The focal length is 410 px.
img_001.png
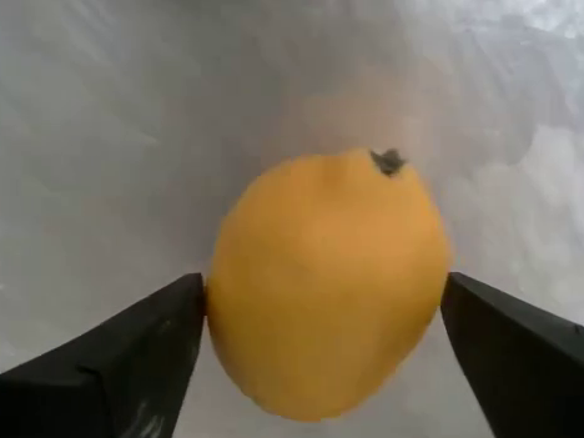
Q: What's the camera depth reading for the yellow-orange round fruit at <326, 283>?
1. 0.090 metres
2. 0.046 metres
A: 1.
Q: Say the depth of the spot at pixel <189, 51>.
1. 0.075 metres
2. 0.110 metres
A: 2.
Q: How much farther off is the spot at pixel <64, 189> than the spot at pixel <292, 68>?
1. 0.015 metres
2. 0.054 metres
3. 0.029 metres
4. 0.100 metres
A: 3.
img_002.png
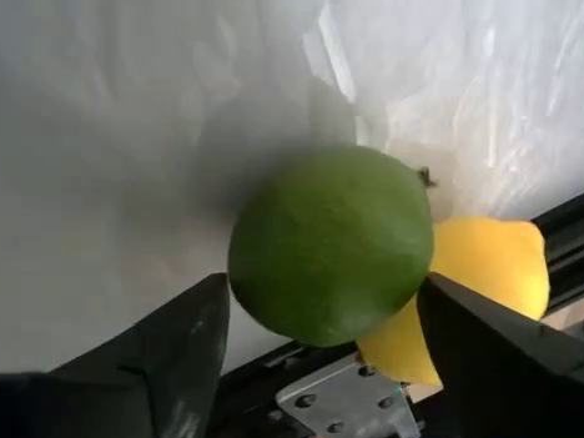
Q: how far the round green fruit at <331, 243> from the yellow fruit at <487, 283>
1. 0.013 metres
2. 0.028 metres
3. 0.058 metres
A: 3.
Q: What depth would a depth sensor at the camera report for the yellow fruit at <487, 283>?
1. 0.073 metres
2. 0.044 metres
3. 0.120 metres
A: 3.
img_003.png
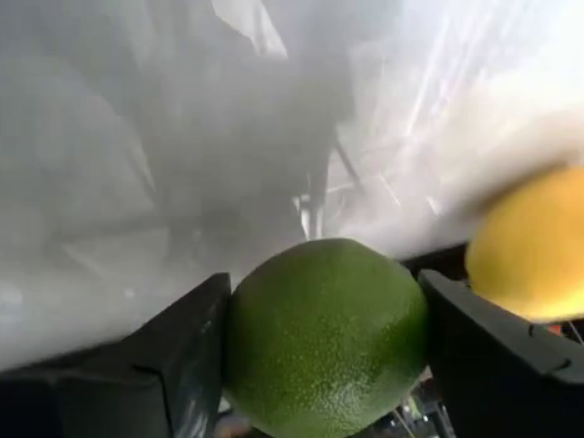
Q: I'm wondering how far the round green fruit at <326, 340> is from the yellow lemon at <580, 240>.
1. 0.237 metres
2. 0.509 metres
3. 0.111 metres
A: 3.
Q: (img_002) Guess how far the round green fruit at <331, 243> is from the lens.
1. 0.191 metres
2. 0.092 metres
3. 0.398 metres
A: 2.
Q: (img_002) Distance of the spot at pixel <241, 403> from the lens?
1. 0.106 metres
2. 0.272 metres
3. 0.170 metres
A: 3.
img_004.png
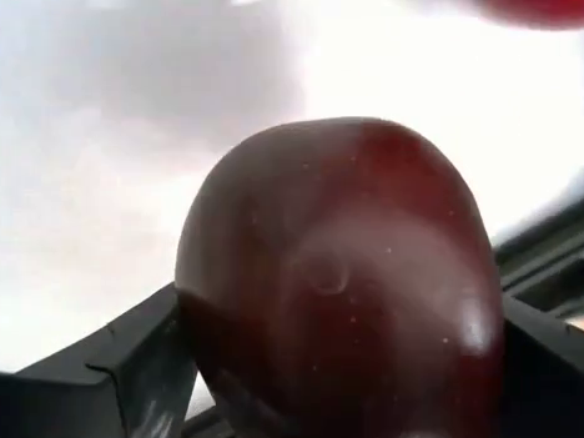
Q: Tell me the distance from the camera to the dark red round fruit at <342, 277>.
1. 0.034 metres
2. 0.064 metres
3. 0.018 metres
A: 2.
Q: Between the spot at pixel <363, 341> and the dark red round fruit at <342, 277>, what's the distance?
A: 0.010 metres.
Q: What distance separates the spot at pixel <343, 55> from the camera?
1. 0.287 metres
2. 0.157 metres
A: 2.
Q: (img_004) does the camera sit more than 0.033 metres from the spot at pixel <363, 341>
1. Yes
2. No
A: 1.
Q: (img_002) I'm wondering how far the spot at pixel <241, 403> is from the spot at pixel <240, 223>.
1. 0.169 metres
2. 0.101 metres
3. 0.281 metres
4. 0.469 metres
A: 2.
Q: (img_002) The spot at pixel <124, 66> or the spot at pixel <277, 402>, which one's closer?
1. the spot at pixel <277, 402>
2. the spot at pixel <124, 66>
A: 2.
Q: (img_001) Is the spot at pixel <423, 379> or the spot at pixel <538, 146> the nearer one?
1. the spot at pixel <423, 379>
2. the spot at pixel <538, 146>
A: 2.
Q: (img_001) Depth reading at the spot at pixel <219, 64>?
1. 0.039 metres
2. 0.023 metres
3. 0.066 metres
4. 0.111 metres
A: 4.
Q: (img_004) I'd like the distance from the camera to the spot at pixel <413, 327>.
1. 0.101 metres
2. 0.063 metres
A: 2.
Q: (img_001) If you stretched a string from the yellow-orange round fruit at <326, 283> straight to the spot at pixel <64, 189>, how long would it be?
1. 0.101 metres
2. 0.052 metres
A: 1.
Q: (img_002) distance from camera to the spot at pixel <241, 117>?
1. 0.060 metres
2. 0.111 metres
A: 2.
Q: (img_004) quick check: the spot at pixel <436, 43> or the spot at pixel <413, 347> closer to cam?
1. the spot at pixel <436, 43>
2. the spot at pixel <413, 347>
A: 2.
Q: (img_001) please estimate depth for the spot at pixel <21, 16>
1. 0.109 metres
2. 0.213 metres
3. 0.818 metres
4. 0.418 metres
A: 1.
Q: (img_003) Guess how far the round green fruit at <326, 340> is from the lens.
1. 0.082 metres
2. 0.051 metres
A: 1.
